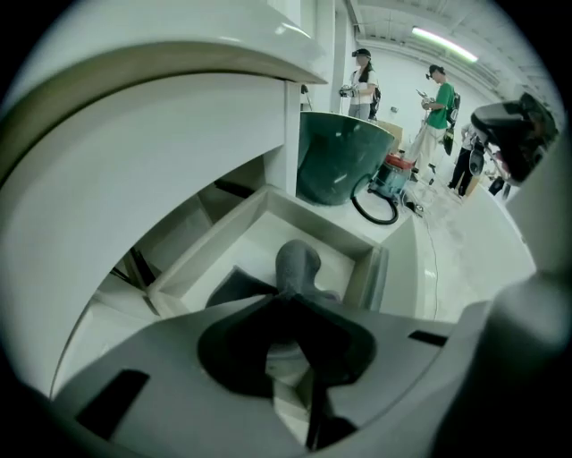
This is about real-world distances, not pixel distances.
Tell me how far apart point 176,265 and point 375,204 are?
1.419 meters

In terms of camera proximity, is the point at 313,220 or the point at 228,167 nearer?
the point at 228,167

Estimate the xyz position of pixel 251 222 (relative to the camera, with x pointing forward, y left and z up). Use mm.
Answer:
(241, 58, 12)

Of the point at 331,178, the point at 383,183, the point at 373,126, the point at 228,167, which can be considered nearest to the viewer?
the point at 228,167

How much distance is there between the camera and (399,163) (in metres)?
0.902

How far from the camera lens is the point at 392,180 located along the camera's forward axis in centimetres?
101.4

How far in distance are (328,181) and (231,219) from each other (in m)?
0.772

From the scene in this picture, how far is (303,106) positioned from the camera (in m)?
1.335

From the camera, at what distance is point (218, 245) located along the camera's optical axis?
19.0 cm

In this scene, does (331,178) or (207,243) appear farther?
(331,178)

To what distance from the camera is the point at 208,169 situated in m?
0.110

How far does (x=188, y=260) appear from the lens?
0.492ft

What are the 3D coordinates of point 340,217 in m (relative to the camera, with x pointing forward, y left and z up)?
(1.007, -0.437, 0.088)

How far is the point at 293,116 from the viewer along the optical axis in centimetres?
17.7

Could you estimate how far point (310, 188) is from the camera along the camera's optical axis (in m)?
0.953

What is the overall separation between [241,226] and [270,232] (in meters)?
0.051

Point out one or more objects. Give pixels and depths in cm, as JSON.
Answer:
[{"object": "open white drawer", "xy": [214, 246], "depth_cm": 18.4}]

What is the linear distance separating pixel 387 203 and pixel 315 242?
1.335 meters
